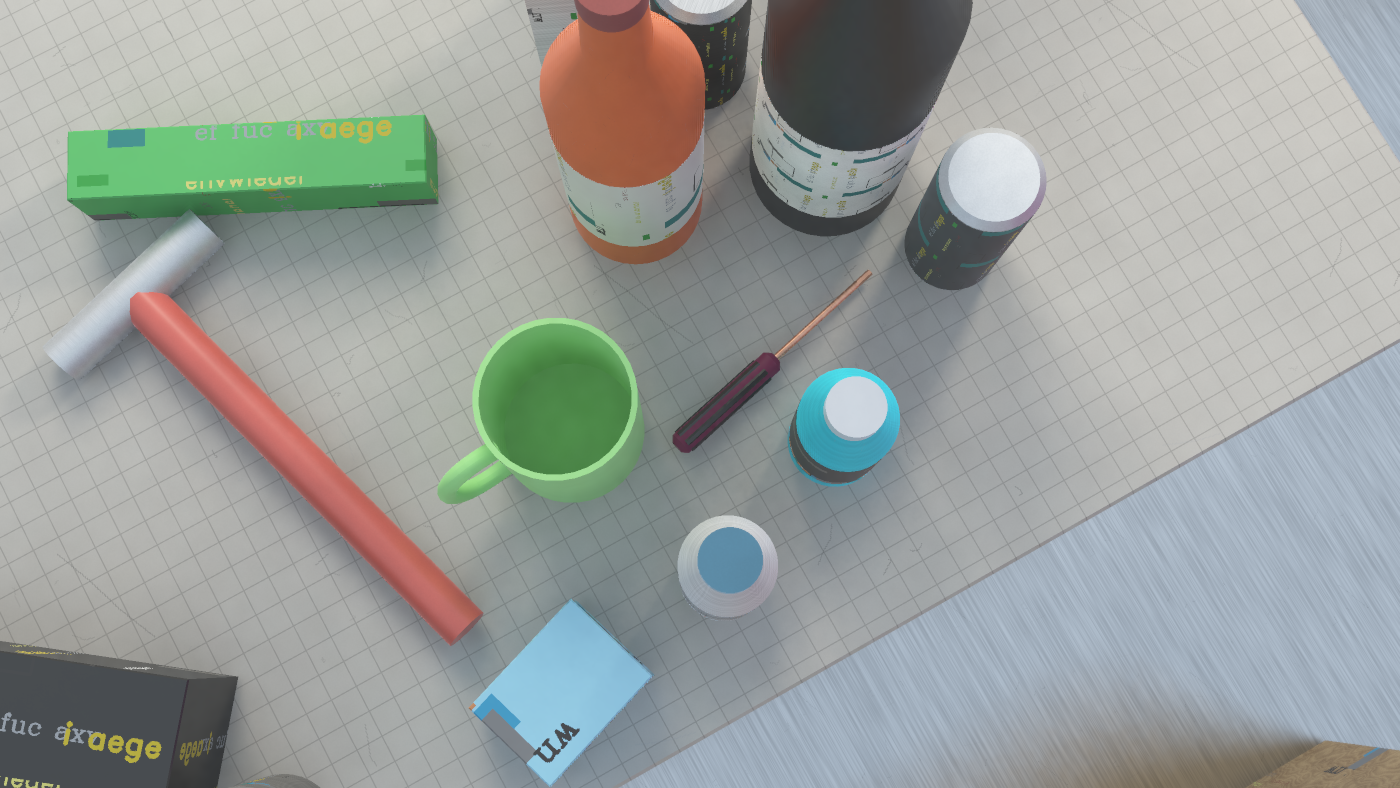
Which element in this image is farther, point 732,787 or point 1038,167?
point 732,787

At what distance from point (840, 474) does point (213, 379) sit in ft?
1.131

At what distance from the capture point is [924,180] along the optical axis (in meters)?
0.909

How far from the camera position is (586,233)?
0.875m

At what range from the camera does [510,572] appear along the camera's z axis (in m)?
0.871

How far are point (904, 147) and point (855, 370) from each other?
114mm

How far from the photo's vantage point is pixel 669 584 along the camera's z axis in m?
0.871

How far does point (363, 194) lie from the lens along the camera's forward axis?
878mm

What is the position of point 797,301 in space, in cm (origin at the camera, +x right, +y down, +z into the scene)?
(5.5, -5.3, 89.7)

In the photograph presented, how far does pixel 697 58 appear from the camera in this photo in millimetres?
720

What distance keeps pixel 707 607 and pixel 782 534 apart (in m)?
0.128

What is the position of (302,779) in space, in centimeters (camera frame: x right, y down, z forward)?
(-21.1, 20.5, 84.0)

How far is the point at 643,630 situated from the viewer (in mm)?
866

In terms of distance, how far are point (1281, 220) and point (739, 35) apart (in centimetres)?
33.6

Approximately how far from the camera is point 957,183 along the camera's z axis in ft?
2.525

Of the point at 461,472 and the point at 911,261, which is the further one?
the point at 911,261

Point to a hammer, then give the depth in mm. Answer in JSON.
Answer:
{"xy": [252, 414], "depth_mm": 859}

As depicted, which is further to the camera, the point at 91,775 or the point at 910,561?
the point at 910,561

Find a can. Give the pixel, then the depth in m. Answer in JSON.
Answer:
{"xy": [974, 207], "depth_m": 0.768}
